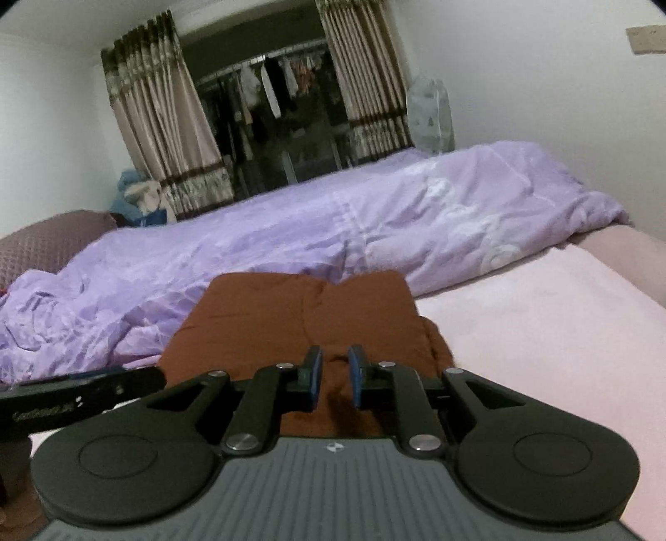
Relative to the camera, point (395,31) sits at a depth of one hundred ninety-six centimetres.
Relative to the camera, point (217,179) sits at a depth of two hundred twenty-three centimetres.
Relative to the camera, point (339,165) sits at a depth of three hundred sixty-six centimetres.
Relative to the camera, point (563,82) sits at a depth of eighty-three centimetres.
